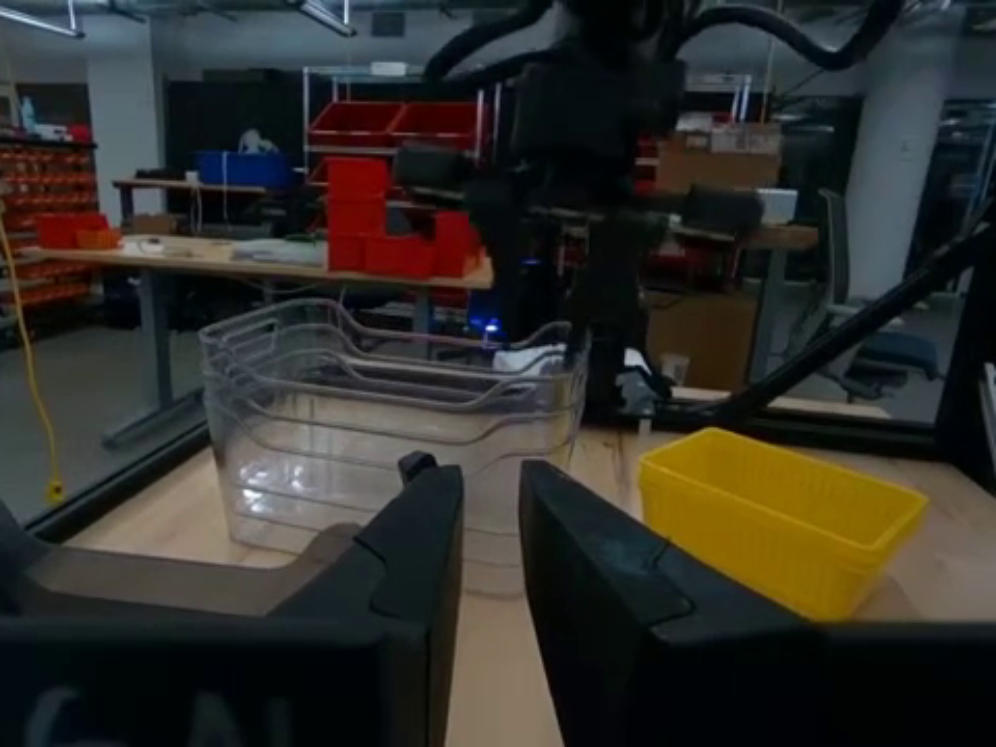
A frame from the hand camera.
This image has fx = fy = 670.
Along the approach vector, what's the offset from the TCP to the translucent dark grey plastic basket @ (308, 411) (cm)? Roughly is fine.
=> 28cm.
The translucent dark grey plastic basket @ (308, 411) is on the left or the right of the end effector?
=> Left.
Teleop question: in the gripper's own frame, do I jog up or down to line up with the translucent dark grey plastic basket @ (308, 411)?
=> Down.
